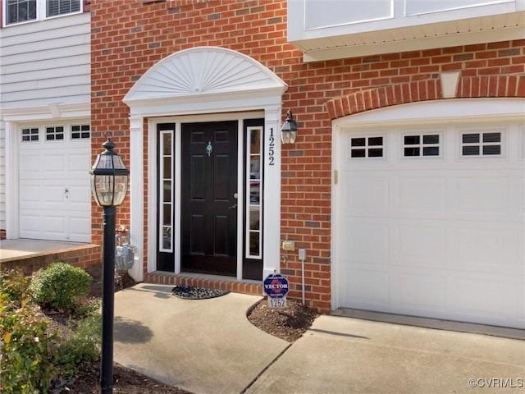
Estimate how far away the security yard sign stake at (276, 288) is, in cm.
466.0
